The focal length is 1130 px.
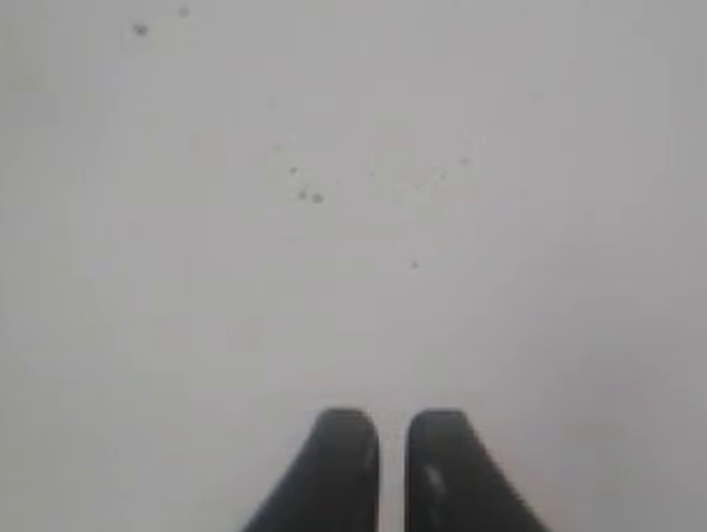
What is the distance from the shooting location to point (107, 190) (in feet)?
2.06

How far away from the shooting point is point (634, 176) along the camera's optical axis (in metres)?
0.66

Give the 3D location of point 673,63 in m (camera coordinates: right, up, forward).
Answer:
(0.186, 0.118, 0.652)

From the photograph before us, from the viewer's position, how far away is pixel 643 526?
70.9 centimetres

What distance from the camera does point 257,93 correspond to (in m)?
0.63

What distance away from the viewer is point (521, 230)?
661 millimetres

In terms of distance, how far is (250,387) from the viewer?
0.66 metres

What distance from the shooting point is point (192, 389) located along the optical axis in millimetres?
654

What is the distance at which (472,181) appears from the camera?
652mm

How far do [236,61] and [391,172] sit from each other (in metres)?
0.11

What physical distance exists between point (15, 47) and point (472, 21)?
24.8 centimetres

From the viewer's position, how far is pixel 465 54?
637 millimetres

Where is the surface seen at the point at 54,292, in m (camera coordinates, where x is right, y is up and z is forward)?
(-0.163, -0.014, 0.632)

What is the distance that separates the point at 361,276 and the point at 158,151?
13.4 centimetres

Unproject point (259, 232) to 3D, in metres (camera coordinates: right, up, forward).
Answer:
(-0.053, 0.019, 0.642)

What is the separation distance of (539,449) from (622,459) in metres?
0.05

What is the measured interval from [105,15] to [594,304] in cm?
32.5

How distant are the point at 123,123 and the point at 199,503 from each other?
0.22 meters
